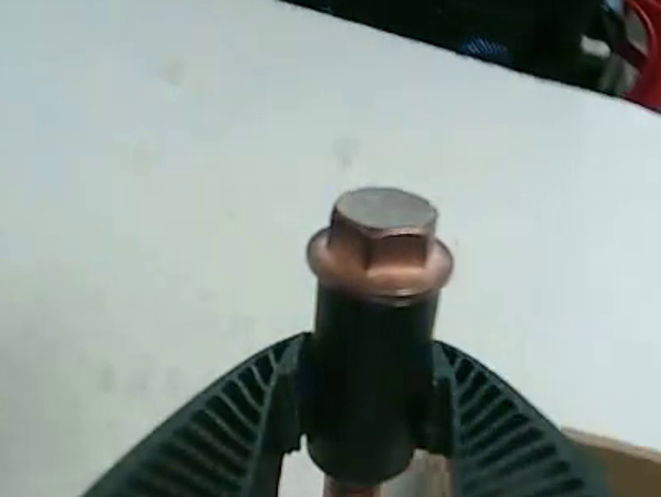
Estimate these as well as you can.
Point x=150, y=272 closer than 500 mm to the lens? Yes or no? Yes
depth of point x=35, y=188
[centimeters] 37.4 cm
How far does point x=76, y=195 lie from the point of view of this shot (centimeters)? 37.6 cm
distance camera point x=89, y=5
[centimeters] 47.1 cm
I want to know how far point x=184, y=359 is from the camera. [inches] 13.0 in
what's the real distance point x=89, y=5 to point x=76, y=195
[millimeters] 157 mm
